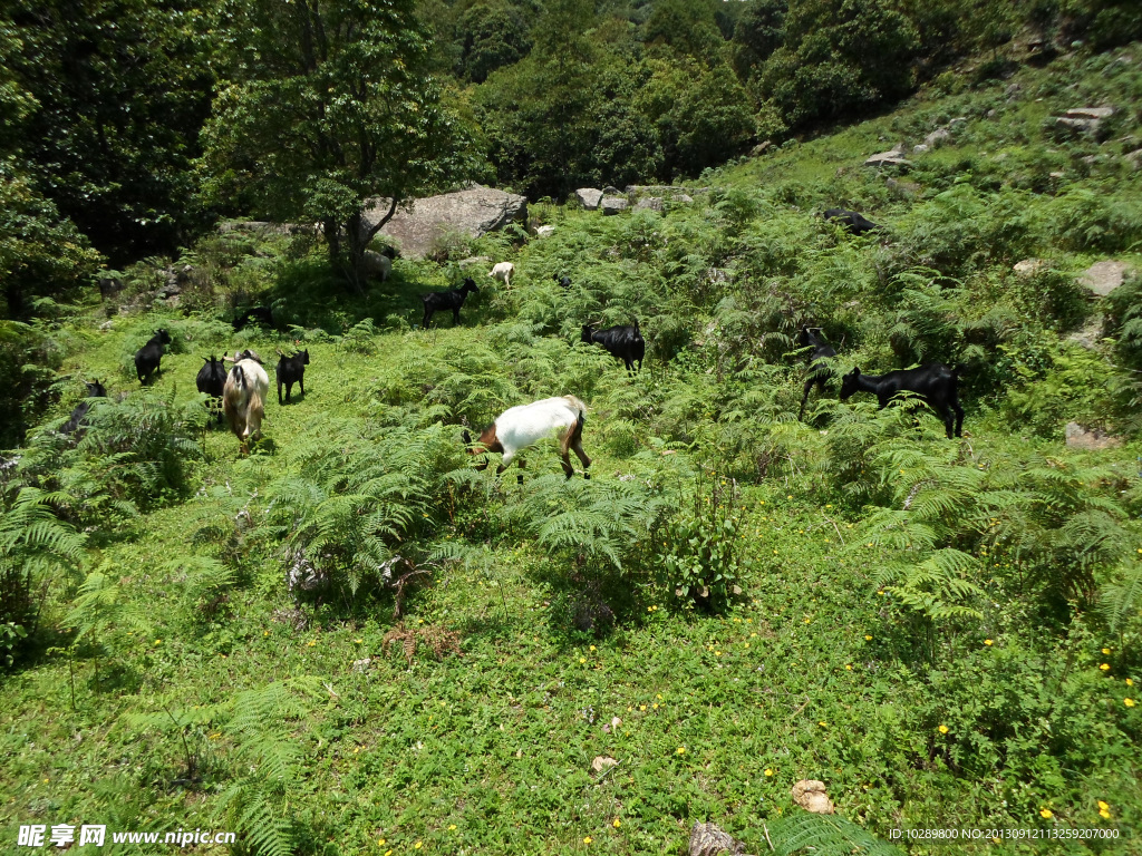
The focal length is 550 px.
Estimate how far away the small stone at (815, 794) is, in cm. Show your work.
Edge pixels: (794, 783), (832, 813)
True span ≈ 34.7 cm
Span in pixels = √((832 - 794)² + (813 - 783)²) = 48 px
Distance from the camera = focal length · true span / span in pixels = 550 · 34.7 / 48 = 397.6 cm
